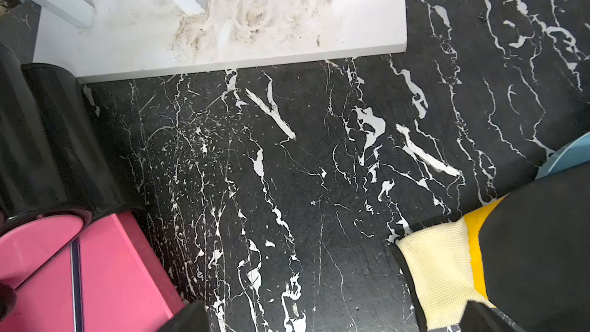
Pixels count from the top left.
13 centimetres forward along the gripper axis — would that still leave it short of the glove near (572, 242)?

no

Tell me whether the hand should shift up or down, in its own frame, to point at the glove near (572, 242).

down

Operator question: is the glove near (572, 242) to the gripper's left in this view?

no

